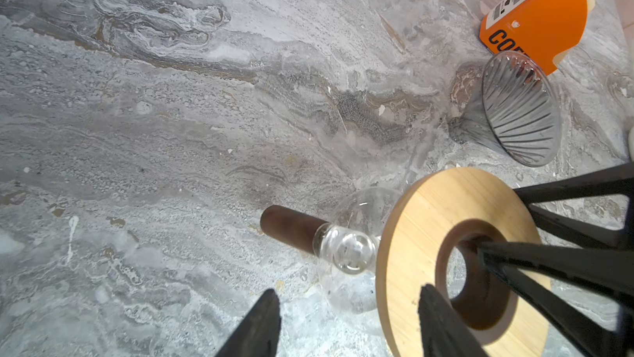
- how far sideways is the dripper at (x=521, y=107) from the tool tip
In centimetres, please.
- 19.5 cm to the right, approximately.
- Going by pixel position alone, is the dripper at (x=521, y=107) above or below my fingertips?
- In the photo, the dripper at (x=521, y=107) is above the fingertips.
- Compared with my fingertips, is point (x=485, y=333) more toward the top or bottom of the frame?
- Point (x=485, y=333) is closer to the bottom edge than the fingertips.
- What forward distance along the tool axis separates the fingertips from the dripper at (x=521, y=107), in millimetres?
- I'd say 218 mm.
